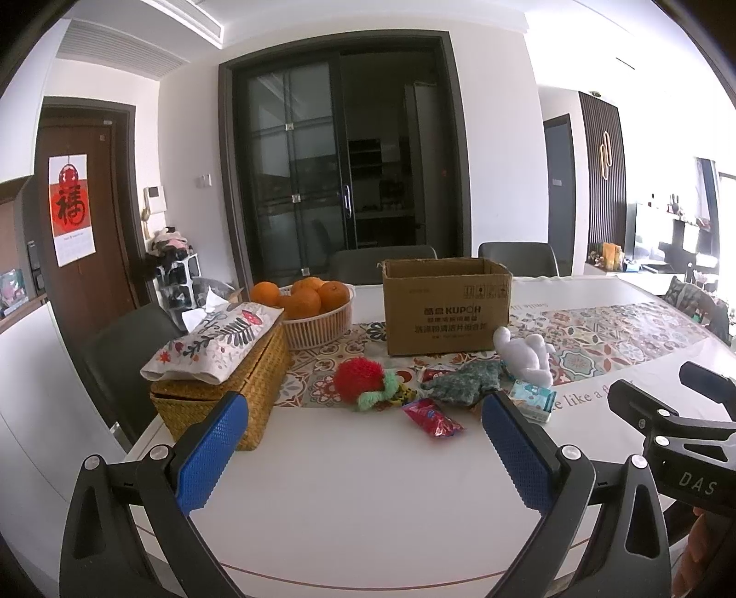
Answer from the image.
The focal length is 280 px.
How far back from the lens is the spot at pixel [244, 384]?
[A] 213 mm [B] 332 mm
B
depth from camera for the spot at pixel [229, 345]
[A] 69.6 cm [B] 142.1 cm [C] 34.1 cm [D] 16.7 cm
C
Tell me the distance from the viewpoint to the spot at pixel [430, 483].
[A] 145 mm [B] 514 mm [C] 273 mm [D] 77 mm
C
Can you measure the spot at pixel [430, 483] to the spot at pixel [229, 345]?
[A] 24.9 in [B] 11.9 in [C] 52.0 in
B
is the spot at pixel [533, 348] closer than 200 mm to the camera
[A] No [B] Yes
A
